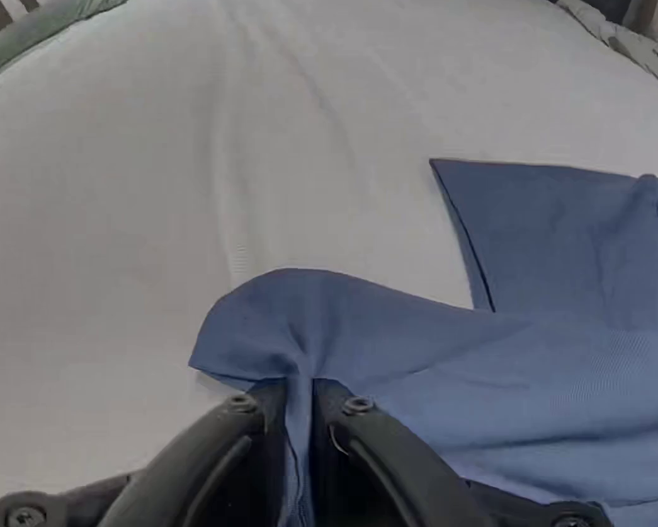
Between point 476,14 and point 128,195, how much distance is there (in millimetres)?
573

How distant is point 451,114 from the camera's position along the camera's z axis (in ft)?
0.811

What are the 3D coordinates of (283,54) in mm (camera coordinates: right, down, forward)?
(-39, -187, 283)

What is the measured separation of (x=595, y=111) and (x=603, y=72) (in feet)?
0.728

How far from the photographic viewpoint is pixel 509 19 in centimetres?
47.5

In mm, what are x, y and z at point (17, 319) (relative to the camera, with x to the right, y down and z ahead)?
(-147, 31, 127)

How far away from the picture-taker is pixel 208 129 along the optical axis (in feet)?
0.693

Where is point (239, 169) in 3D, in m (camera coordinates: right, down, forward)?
(-0.050, -0.053, 0.192)

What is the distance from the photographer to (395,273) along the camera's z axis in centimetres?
16.3

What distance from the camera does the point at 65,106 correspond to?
22.4cm

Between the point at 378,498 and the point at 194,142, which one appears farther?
the point at 194,142

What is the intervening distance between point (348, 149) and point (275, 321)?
0.123m

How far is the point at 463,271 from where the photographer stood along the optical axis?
0.166 meters

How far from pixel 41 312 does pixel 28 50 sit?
41.9 cm

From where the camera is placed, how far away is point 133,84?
0.796 feet

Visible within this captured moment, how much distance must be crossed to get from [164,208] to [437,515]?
6.87 inches

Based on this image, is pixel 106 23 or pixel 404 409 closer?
pixel 404 409

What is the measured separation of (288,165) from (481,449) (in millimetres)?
170

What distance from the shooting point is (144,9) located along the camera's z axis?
371 millimetres

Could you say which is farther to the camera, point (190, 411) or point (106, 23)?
point (106, 23)

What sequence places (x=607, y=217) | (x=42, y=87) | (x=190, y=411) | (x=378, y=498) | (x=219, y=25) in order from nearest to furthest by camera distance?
(x=378, y=498) < (x=190, y=411) < (x=607, y=217) < (x=42, y=87) < (x=219, y=25)

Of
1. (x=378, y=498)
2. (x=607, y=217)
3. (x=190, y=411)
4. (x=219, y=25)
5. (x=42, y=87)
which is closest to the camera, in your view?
(x=378, y=498)

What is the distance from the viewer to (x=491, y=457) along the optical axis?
0.377ft
